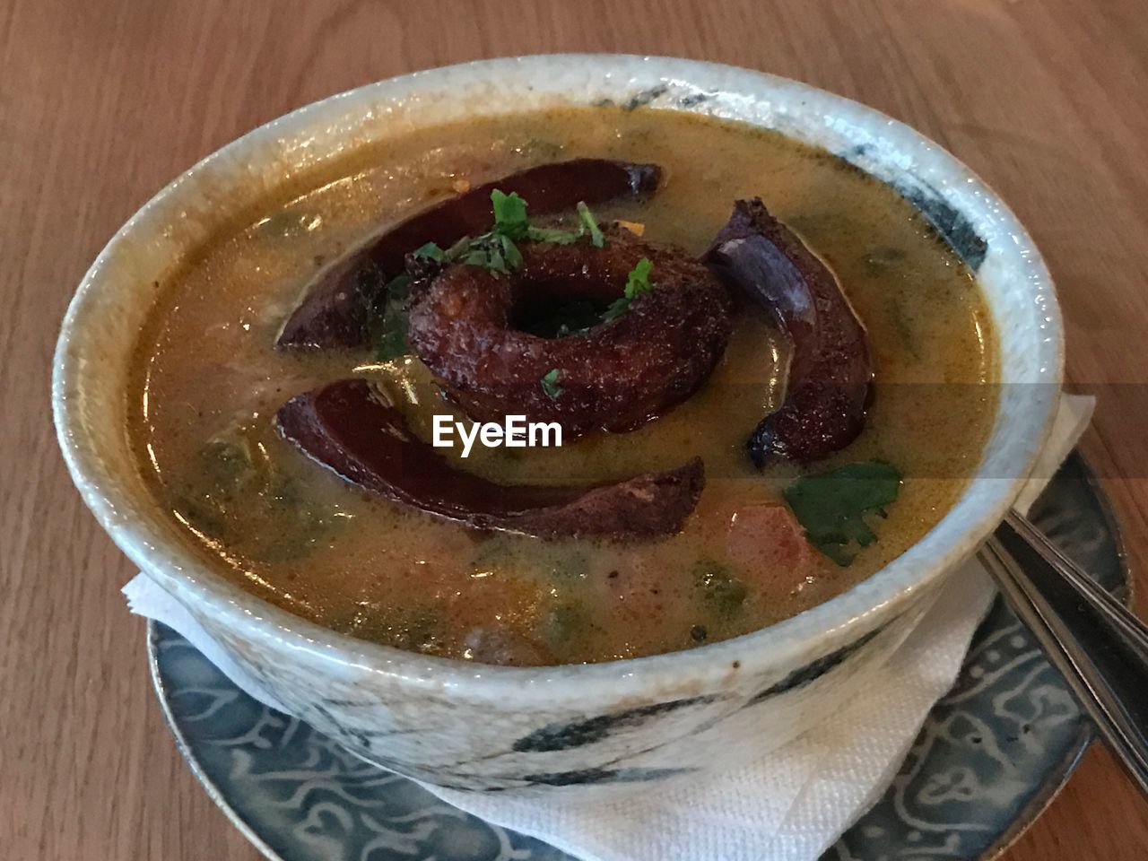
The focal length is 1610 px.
Prompt: From the camera, how far is the green vegetable piece in soup @ <843, 505>? Tell me briefly.
Response: Depth: 257 millimetres.

Prompt: So how far away from us is the charred meat slice @ <465, 496> in this picture? Tell me briefly.
Response: Looks like 259 millimetres.

Prompt: Okay, the point at <1001, 281> versus the bowl rim: which one's closer to the camera? Tell me briefly.
Response: I'd say the bowl rim.

Prompt: Compare the depth of the point at <652, 112> and the point at <1080, 653>. Which is farther? Tell me briefly.
Response: The point at <652, 112>, by depth.

Prompt: Depth to the point at <658, 391>, please. Tell me briefly.
Response: Around 264 millimetres.

Prompt: What's the distance between the green vegetable piece in soup @ <843, 505> and the bowl rim @ <548, 681>? Tell me briefly.
Response: 63 millimetres or so.

